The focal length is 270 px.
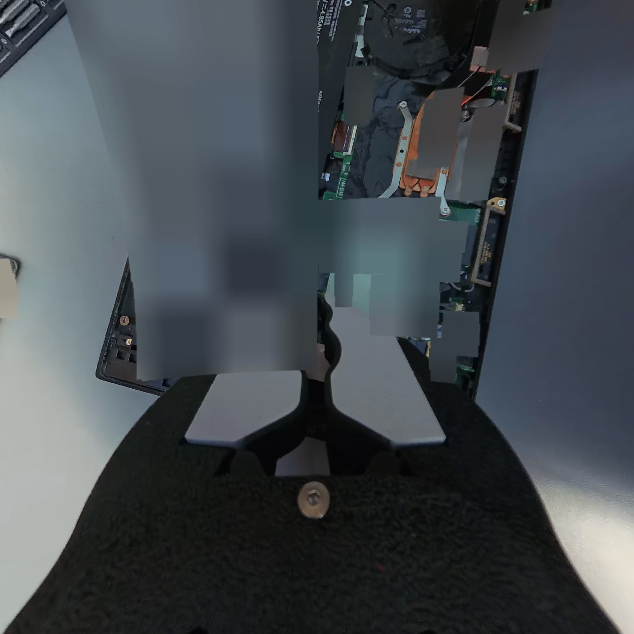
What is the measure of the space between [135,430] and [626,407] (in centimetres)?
22.8

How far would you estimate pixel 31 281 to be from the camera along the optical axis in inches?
6.91

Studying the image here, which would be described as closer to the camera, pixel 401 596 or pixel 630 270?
pixel 401 596

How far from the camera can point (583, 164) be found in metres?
0.16

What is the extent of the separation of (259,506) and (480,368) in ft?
0.45

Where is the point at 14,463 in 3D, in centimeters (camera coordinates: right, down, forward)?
(-18.9, 9.2, 16.6)

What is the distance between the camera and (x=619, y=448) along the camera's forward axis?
5.65 inches

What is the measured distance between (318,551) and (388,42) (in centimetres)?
23.4

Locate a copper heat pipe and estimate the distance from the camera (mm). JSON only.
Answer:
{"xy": [411, 184], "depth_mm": 149}

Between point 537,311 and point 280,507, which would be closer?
point 280,507

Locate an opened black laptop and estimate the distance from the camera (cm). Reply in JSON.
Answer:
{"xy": [494, 274], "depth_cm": 14.5}

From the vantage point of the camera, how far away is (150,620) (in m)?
0.04

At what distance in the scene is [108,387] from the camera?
6.54 inches

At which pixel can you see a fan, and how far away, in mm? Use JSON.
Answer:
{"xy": [408, 31], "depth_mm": 156}

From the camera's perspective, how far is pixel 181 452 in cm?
6.0

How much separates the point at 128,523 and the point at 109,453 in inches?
6.05

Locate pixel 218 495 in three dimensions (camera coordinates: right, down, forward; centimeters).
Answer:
(-1.8, 3.3, 4.9)

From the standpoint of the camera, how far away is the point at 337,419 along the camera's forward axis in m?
0.07

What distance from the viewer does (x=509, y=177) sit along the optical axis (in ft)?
0.49

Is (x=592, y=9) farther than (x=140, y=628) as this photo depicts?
Yes
